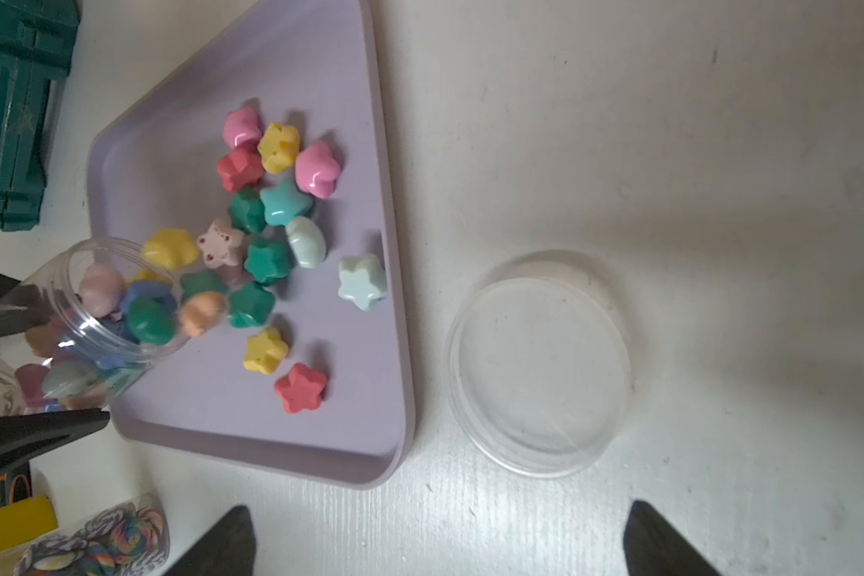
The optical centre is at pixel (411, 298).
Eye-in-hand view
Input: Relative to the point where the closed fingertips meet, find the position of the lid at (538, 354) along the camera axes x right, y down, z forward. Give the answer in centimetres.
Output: (4.0, -2.9, 6.0)
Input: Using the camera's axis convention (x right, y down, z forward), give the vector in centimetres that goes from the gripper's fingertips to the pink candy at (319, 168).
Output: (-5.0, -10.3, 9.8)
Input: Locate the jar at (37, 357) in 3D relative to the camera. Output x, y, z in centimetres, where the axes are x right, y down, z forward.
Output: (-19.2, 3.1, 20.8)
